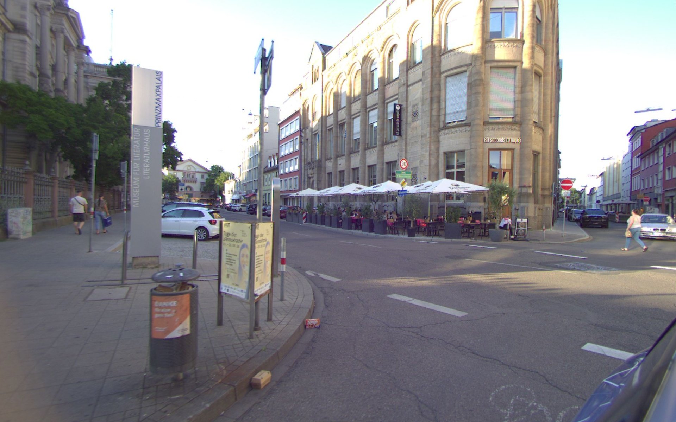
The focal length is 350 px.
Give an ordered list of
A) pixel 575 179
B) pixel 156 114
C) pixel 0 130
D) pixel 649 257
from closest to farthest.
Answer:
1. pixel 156 114
2. pixel 649 257
3. pixel 575 179
4. pixel 0 130

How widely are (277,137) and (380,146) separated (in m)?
48.9

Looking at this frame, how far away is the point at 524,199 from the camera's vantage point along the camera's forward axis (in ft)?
77.1

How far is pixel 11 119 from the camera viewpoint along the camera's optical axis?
22.0 metres

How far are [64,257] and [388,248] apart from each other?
30.2 feet

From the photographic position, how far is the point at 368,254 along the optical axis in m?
11.0

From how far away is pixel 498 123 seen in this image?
23.8 metres

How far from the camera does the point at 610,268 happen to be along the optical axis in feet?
26.5

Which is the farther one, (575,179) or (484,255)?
(575,179)

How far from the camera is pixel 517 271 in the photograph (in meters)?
7.87

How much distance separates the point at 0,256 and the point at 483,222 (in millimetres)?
19494

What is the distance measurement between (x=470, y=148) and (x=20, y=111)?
32.9 m

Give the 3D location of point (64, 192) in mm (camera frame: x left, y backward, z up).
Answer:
(14408, -18715, 759)

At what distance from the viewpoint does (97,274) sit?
6767 mm

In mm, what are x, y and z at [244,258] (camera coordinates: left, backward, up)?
(2632, -10383, -1481)

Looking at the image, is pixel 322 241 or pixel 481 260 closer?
pixel 481 260

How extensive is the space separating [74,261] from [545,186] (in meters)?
28.0

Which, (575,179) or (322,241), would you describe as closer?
(322,241)

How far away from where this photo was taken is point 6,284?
5697 millimetres

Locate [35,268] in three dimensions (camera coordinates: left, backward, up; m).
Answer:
(5.88, -6.90, -1.17)

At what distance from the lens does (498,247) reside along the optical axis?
1226 cm

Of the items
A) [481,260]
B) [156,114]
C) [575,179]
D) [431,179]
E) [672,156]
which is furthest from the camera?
[672,156]

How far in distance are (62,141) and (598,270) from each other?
3090cm
